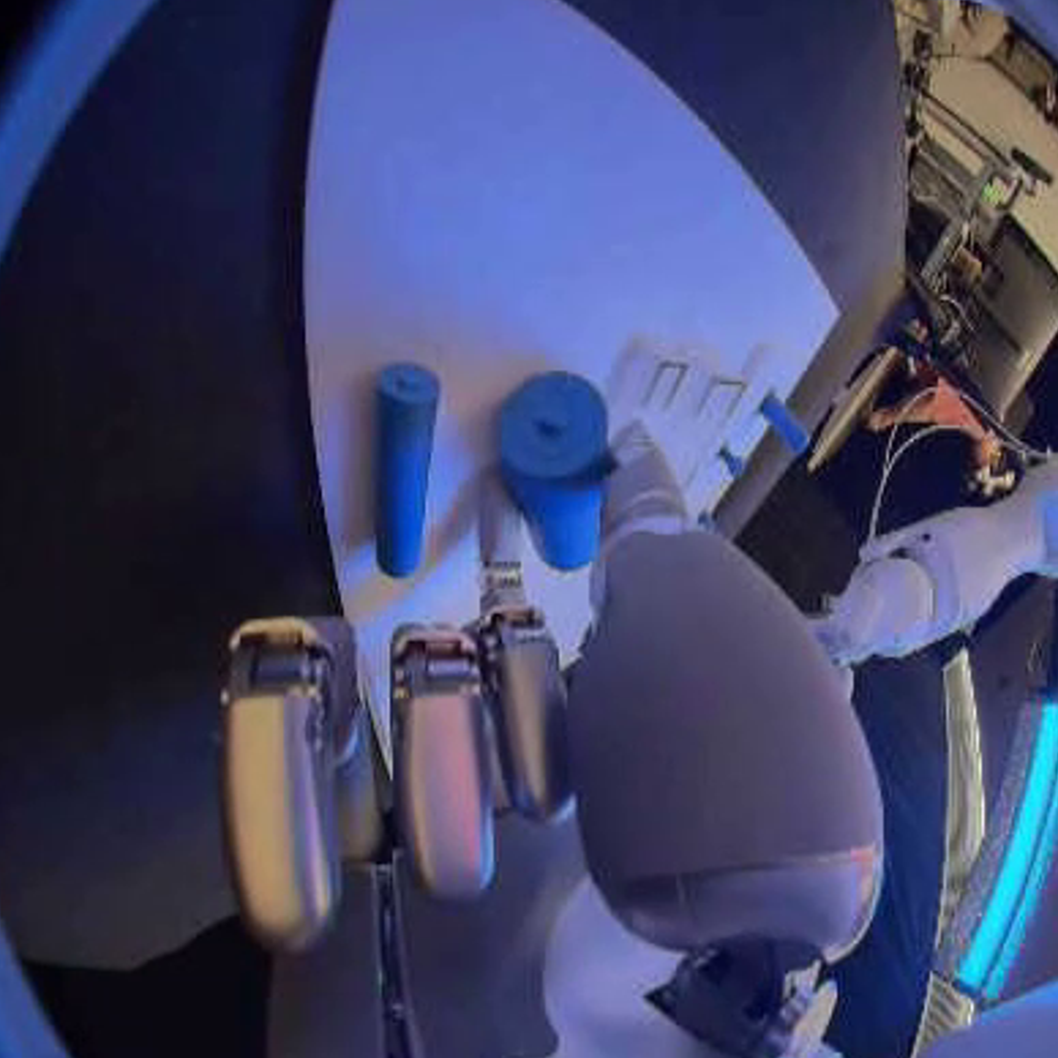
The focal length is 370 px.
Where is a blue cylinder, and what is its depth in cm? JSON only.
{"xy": [404, 396], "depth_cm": 6.8}
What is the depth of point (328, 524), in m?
0.088
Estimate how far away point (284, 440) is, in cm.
6.6
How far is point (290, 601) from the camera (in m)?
0.094
